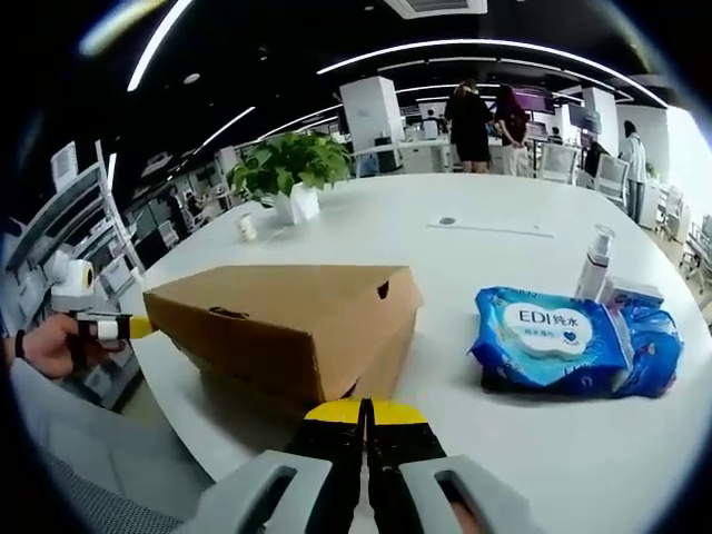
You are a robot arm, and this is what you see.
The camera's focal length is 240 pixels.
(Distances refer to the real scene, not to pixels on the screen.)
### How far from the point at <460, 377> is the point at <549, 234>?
Best guess: 15.7 inches.

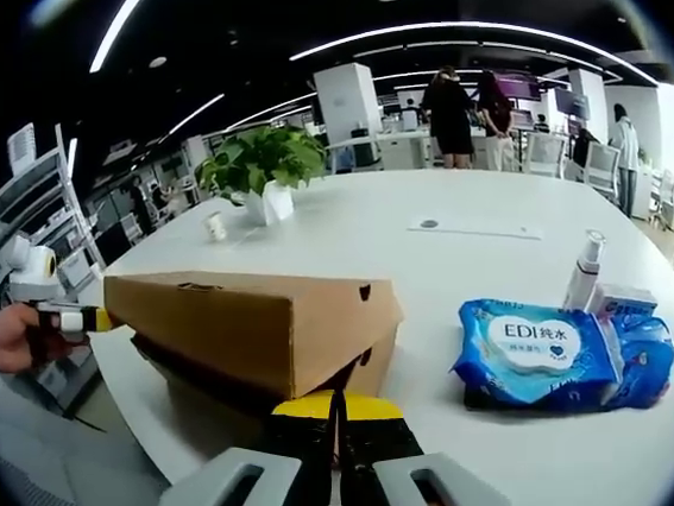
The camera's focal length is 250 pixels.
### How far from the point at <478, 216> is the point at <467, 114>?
Best guess: 94.6 inches.

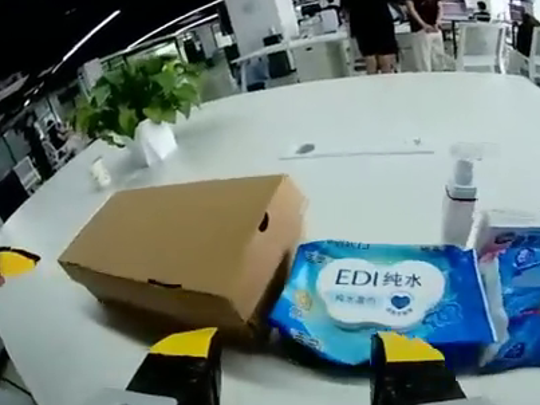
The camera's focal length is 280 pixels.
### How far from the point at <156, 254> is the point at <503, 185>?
Best guess: 16.9 inches.

